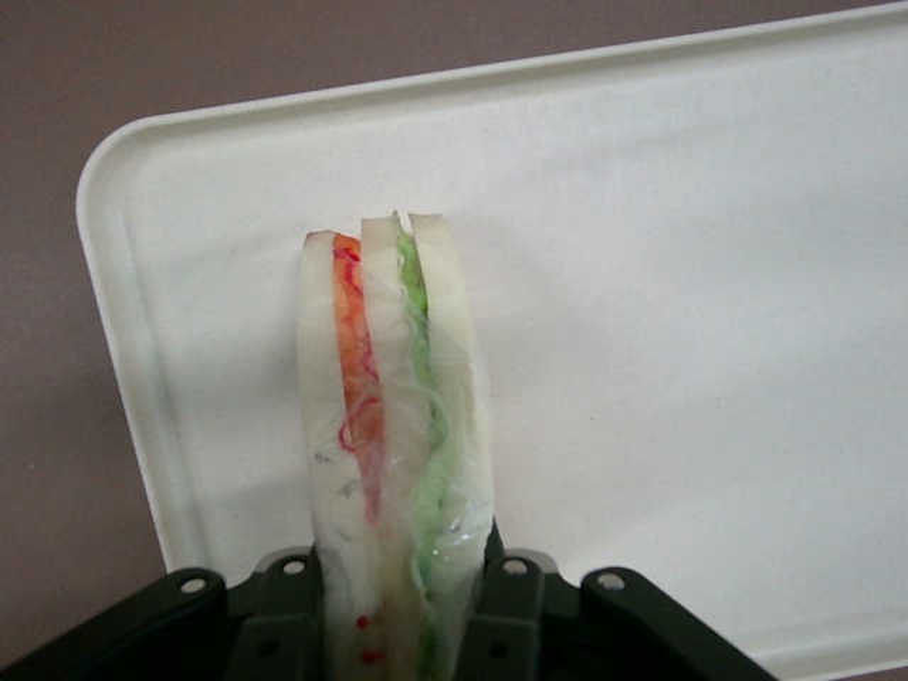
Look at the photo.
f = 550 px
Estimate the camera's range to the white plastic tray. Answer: 21.9 cm
